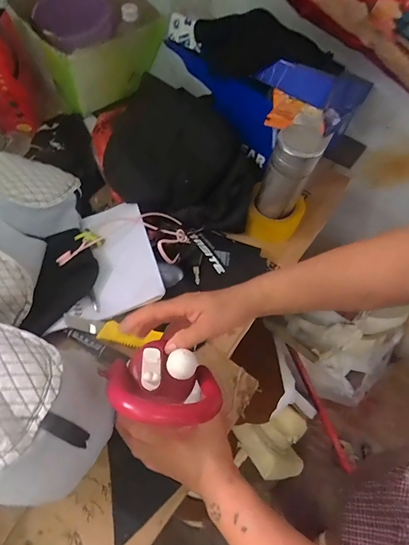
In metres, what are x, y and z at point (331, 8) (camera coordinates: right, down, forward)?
(0.199, -0.418, 0.596)

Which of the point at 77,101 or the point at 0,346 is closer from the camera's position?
the point at 0,346

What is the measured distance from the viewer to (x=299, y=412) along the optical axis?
98.4 cm

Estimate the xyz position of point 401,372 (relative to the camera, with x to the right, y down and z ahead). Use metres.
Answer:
(0.720, 0.372, 1.316)

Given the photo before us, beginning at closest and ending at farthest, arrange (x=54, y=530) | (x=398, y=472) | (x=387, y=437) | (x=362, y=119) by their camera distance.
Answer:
(x=54, y=530) < (x=398, y=472) < (x=362, y=119) < (x=387, y=437)

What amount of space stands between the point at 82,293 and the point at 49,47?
1.480 ft

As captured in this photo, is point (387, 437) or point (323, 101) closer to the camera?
point (323, 101)

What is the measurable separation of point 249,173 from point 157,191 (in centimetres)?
17.3

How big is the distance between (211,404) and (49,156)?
2.087 ft

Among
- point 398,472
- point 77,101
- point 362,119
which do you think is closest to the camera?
point 398,472

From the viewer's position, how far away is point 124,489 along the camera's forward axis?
0.45 m

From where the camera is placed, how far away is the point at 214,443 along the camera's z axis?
39.1cm

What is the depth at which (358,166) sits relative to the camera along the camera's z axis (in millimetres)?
921

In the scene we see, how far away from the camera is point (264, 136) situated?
0.67m

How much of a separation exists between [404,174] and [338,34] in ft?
1.29

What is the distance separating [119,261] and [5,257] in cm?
16.9

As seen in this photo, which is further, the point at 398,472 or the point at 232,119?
the point at 232,119

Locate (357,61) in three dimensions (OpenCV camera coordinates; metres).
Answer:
(0.293, -0.402, 0.718)

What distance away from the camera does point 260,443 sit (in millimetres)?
942

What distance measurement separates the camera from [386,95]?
77.0cm

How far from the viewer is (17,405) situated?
29.3 centimetres

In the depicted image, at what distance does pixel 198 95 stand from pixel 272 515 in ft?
2.27

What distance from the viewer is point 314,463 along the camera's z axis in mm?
1133
